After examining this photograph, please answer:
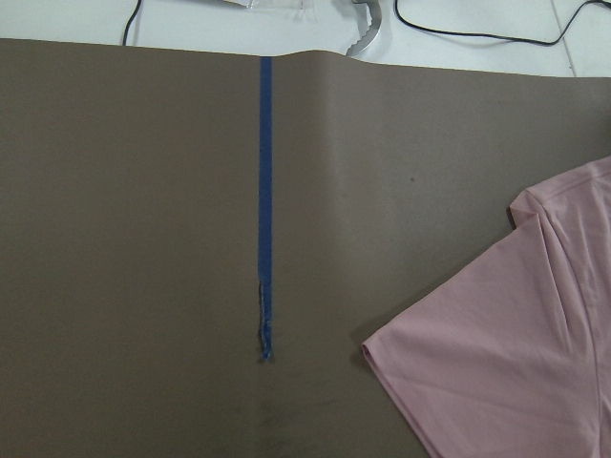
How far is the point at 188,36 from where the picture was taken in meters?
0.515

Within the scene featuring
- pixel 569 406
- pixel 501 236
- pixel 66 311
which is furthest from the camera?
pixel 501 236

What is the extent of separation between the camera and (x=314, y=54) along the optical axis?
392mm

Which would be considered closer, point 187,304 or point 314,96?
point 187,304

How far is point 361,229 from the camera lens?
13.49 inches

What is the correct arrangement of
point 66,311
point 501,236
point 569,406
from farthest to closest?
1. point 501,236
2. point 569,406
3. point 66,311

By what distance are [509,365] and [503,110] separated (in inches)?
8.92

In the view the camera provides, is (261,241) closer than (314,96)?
Yes

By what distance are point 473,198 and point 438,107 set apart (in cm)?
9.1

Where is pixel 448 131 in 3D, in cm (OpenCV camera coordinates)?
(12.4, -8.8, 38.7)

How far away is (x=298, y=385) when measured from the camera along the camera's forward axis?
0.969ft

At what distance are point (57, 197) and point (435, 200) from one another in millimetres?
287

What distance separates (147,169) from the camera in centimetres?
33.7

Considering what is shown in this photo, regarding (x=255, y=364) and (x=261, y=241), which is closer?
(x=255, y=364)

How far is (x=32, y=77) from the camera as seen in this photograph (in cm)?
35.2

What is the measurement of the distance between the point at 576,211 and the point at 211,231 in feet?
0.994

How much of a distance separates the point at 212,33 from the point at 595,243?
1.484ft

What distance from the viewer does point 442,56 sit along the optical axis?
558 millimetres

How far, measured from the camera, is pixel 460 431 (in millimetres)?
298

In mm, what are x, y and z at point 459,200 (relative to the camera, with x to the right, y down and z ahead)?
(126, -25, 364)

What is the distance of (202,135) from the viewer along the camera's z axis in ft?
1.160

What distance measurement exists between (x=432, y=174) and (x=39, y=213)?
0.301 metres

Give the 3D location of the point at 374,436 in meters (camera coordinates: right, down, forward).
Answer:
(0.045, 0.134, 0.290)
